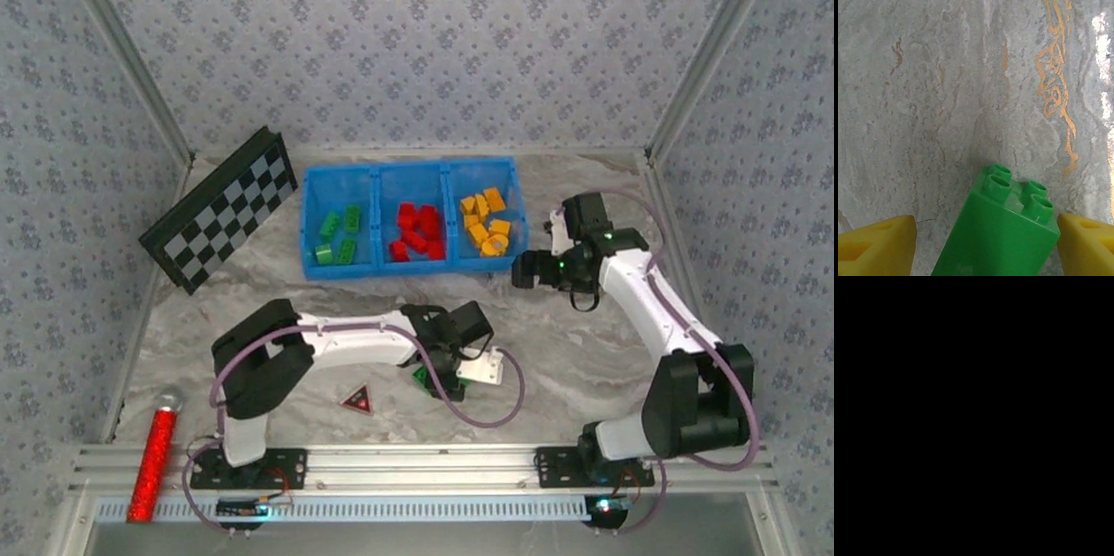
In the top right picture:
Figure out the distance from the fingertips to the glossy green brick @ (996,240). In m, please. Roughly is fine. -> 0.02 m
